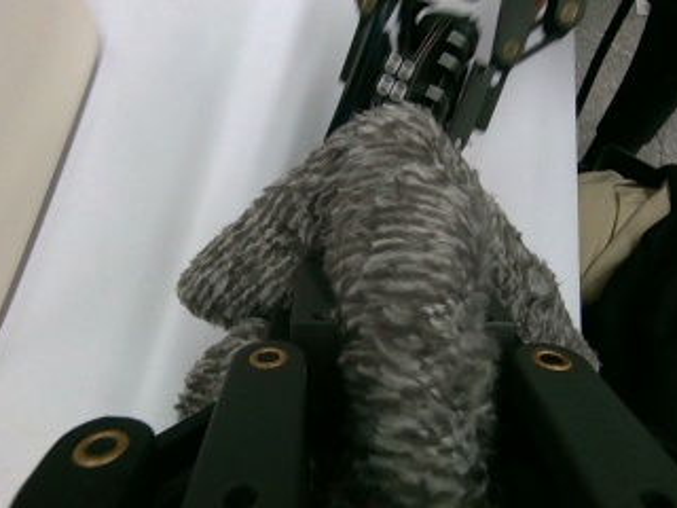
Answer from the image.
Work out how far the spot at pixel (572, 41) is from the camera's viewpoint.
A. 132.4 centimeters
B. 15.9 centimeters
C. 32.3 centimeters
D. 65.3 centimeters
C.
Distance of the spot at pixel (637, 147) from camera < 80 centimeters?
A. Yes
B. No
A.
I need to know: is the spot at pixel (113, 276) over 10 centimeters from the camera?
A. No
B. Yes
B.
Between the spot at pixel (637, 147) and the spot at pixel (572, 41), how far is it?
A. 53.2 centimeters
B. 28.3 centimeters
B.
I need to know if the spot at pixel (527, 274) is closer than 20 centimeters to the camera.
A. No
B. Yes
B.
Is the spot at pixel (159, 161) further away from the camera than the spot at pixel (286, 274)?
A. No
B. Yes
B.
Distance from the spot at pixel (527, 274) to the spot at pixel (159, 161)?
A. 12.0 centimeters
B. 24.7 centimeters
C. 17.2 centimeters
B.
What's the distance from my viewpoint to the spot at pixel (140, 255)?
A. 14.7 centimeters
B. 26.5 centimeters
B.
